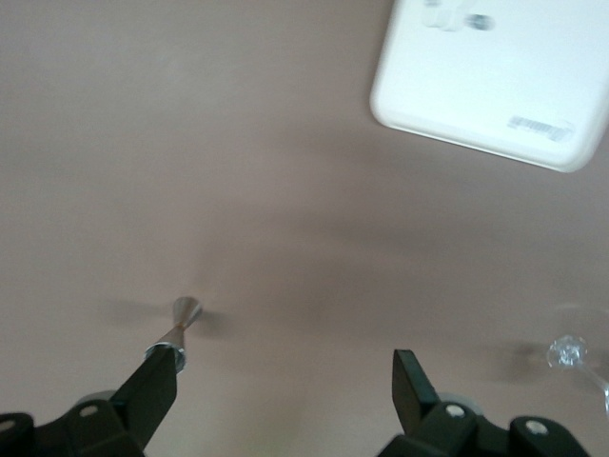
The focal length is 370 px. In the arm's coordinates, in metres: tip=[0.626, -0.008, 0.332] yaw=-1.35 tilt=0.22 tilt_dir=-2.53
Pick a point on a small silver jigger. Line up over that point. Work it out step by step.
Small silver jigger: at (182, 321)
Where the gripper would land: (276, 205)
Error right in the picture ≈ -0.141 m
Error up in the picture ≈ -0.158 m
Picture right, in the arm's axes = (cos(yaw), sin(yaw)) = (cos(-1.35), sin(-1.35)) = (0.219, -0.976)
Picture up, in the arm's axes = (-sin(yaw), cos(yaw)) = (0.976, 0.219)
Move = error right * picture right + error up * picture up = -0.141 * (0.219, -0.976) + (-0.158) * (0.976, 0.219) = (-0.185, 0.103) m
Goal = tip + move = (0.626, -0.008) + (-0.185, 0.103) = (0.441, 0.095) m
Distance to move = sqrt((-0.185)^2 + 0.103^2) = 0.212 m
Already lined up (within 0.02 m)? 0.212 >= 0.02, so no
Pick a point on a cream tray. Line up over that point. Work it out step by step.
Cream tray: at (476, 86)
Where the gripper would land: (276, 205)
Error right in the picture ≈ 0.254 m
Error up in the picture ≈ 0.144 m
Picture right, in the arm's axes = (cos(yaw), sin(yaw)) = (cos(-1.35), sin(-1.35)) = (0.219, -0.976)
Picture up, in the arm's axes = (-sin(yaw), cos(yaw)) = (0.976, 0.219)
Move = error right * picture right + error up * picture up = 0.254 * (0.219, -0.976) + 0.144 * (0.976, 0.219) = (0.196, -0.216) m
Goal = tip + move = (0.626, -0.008) + (0.196, -0.216) = (0.822, -0.224) m
Distance to move = sqrt(0.196^2 + (-0.216)^2) = 0.292 m
Already lined up (within 0.02 m)? 0.292 >= 0.02, so no
